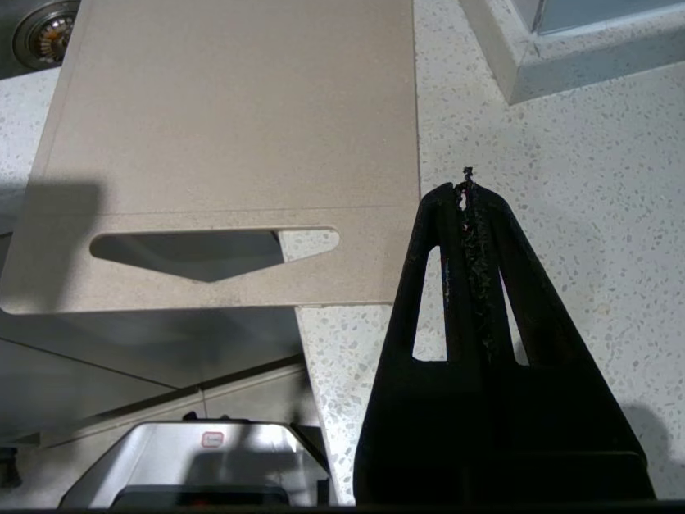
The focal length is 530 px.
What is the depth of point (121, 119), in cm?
35.4
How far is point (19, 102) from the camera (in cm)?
37.3
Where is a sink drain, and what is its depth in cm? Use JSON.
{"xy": [43, 31], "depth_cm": 72.0}
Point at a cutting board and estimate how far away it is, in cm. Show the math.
Pixel: (233, 119)
Edges: (47, 118), (415, 118)
Apparent size = 415 − 47 = 368 px
True size ≈ 25.0 cm
Depth = focal length × true size ÷ apparent size = 530 × 25.0 ÷ 368 = 36.0 cm
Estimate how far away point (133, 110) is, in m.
0.357
